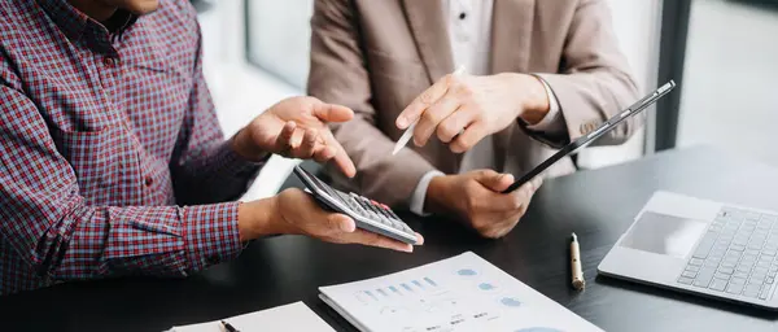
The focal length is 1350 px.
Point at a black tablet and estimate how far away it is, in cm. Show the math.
Location: (594, 134)
Edges: (503, 192), (674, 82)
Size in the image = sqrt((674 - 503)^2 + (192 - 82)^2) = 203 px
Real size: about 23.1 cm
Distance = focal length * real size / size in the image = 1350 * 23.1 / 203 = 153.6 cm
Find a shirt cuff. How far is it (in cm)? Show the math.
Location: (210, 235)
Edges: (199, 270), (219, 204)
Size in the image = sqrt((219 - 199)^2 + (270 - 204)^2) = 69 px
Real size: about 7.7 cm
Distance = focal length * real size / size in the image = 1350 * 7.7 / 69 = 150.7 cm
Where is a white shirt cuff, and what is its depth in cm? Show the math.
Location: (551, 116)
Edges: (547, 83), (549, 132)
Size in the image = sqrt((549 - 547)^2 + (132 - 83)^2) = 49 px
Real size: about 6.3 cm
Distance = focal length * real size / size in the image = 1350 * 6.3 / 49 = 173.6 cm
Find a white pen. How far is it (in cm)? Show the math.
Location: (412, 126)
Edges: (392, 154), (463, 66)
Size in the image = sqrt((463 - 392)^2 + (154 - 66)^2) = 113 px
Real size: about 12.7 cm
Distance = focal length * real size / size in the image = 1350 * 12.7 / 113 = 151.7 cm
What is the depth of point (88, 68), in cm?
163.1
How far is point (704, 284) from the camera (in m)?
1.433
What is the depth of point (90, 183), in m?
1.641
